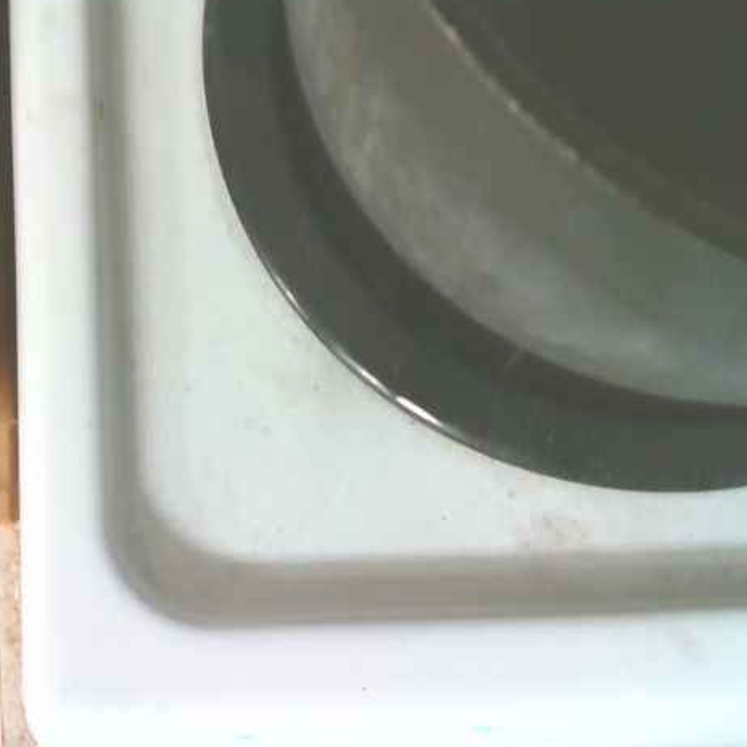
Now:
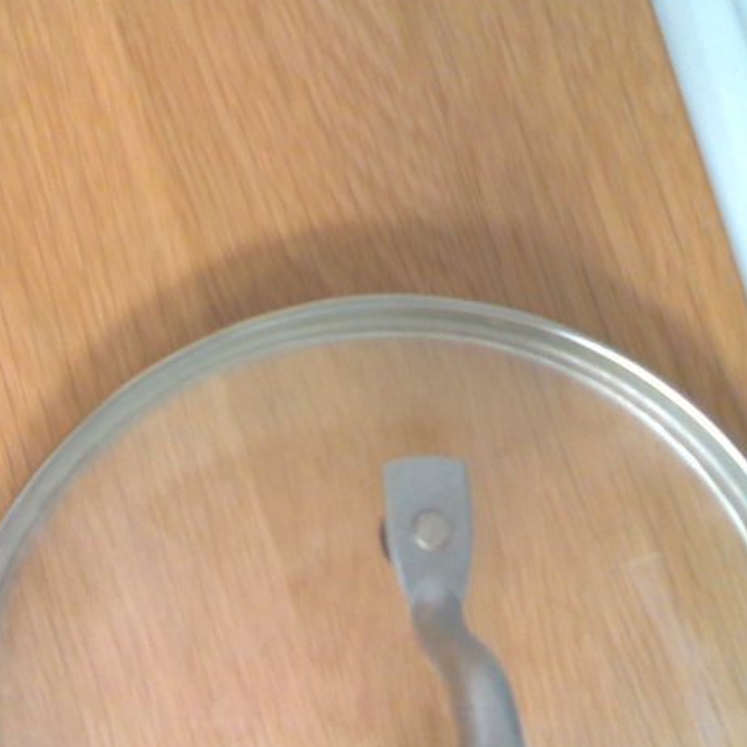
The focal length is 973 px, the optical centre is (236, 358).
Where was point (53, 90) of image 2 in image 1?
out of view
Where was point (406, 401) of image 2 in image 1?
out of view
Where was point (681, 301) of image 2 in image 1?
out of view
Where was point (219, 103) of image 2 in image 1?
out of view
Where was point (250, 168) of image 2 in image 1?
out of view
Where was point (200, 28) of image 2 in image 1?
out of view
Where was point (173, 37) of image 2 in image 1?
out of view
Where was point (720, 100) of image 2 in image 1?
out of view
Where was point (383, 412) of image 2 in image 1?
out of view
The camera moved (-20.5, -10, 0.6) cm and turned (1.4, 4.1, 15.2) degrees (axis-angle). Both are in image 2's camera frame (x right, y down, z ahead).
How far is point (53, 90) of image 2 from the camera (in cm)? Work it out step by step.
Same point in image 1: out of view, so can't triangulate
Depth ≈ 18.4 cm
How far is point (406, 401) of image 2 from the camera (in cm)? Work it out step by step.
Same point in image 1: out of view, so can't triangulate
Depth ≈ 18.7 cm
